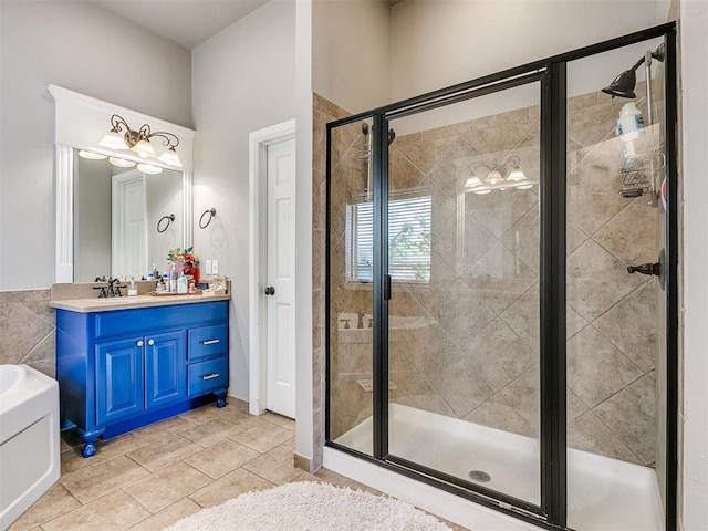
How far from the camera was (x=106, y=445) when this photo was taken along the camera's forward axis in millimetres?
2322

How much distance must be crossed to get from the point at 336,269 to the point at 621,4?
6.70 ft

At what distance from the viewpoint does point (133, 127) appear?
2.94 metres

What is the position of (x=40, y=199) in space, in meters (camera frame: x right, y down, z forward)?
(-2.12, -0.44, 2.47)

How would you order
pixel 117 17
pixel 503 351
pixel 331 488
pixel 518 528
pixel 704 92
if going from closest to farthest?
1. pixel 704 92
2. pixel 518 528
3. pixel 331 488
4. pixel 503 351
5. pixel 117 17

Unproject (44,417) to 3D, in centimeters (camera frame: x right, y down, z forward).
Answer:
(-159, 78, 188)

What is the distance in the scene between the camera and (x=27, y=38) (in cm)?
242

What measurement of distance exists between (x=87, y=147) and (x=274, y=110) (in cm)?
139

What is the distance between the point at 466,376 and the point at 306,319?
3.68ft

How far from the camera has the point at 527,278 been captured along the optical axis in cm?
201

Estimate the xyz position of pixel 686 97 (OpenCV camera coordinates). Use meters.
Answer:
(0.98, -0.50, 1.08)

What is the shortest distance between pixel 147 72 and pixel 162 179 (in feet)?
2.94

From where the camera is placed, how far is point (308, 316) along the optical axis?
2.02 metres

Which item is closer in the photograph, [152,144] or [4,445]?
[4,445]

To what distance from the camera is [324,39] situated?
6.80ft

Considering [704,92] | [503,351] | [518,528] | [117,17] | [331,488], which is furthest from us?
[117,17]

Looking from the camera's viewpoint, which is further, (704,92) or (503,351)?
(503,351)

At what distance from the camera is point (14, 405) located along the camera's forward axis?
1.68m

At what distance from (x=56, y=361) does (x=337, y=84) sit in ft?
8.56

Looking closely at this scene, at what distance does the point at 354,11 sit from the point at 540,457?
268cm

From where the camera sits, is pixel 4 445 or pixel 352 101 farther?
pixel 352 101

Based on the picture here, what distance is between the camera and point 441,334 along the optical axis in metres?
2.46

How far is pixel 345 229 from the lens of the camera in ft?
7.06
